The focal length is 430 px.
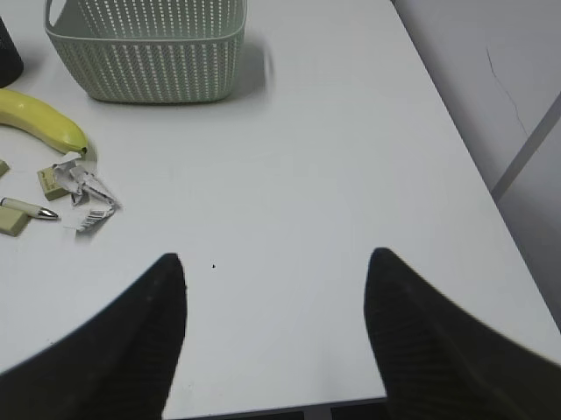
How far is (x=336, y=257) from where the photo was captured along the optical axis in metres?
0.383

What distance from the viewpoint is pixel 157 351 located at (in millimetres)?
95

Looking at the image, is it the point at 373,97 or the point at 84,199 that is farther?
the point at 373,97

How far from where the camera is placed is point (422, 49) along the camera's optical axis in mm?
609

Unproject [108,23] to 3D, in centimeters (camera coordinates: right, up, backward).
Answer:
(-22.2, 21.8, -55.1)

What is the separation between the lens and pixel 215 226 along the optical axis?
399mm

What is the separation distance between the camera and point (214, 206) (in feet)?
1.359

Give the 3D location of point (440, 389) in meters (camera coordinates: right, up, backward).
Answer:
(0.027, -0.034, -0.074)

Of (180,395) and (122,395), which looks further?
(180,395)

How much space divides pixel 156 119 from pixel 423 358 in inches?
17.85

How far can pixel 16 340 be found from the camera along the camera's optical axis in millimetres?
331

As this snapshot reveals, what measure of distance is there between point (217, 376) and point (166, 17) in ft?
1.453

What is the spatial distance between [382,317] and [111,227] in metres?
0.342

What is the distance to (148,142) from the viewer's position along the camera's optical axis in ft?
1.525

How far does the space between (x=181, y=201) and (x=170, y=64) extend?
147mm

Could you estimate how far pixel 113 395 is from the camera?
7.0 cm

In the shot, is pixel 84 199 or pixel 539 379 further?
pixel 84 199

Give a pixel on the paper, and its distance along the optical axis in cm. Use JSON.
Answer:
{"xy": [87, 195], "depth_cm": 41.5}
